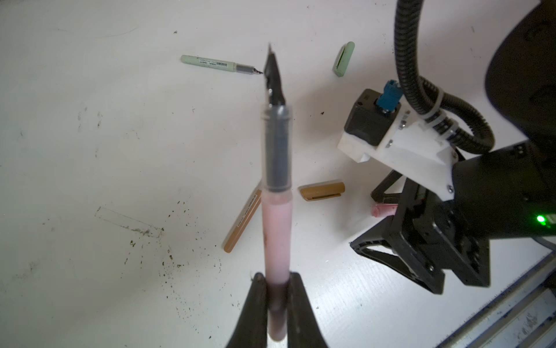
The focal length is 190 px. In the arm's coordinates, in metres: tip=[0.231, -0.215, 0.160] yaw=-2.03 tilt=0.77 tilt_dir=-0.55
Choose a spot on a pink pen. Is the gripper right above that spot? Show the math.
Pink pen: at (276, 217)
Spot straight below the gripper: (277, 283)
Error right in the image ≈ -0.003 m
Error up in the image ≈ 0.026 m
Image right, in the arm's axes = (cos(yaw), sin(yaw)) = (cos(-2.03), sin(-2.03)) = (-0.443, -0.896)
Image up, in the arm's axes = (-sin(yaw), cos(yaw)) = (0.896, -0.443)
Move = error right × image right + error up × image up = -0.003 × (-0.443, -0.896) + 0.026 × (0.896, -0.443) = (0.025, -0.009) m
New position = tip + move = (0.231, -0.215) + (0.025, -0.009) = (0.256, -0.224) m
Length of the move = √(0.025² + (-0.009)²) = 0.027 m
Lined up (within 0.02 m)? 0.027 ≥ 0.02, so no
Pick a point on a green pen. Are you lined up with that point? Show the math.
Green pen: at (216, 63)
Spot straight below the gripper: (277, 283)
Error right in the image ≈ -0.078 m
Error up in the image ≈ 0.250 m
Image right, in the arm's axes = (cos(yaw), sin(yaw)) = (cos(-2.03), sin(-2.03)) = (-0.443, -0.896)
Image up, in the arm's axes = (-sin(yaw), cos(yaw)) = (0.896, -0.443)
Move = error right × image right + error up × image up = -0.078 × (-0.443, -0.896) + 0.250 × (0.896, -0.443) = (0.259, -0.041) m
New position = tip + move = (0.231, -0.215) + (0.259, -0.041) = (0.490, -0.256) m
Length of the move = √(0.259² + (-0.041)²) = 0.262 m
Lined up (within 0.02 m)? 0.262 ≥ 0.02, so no
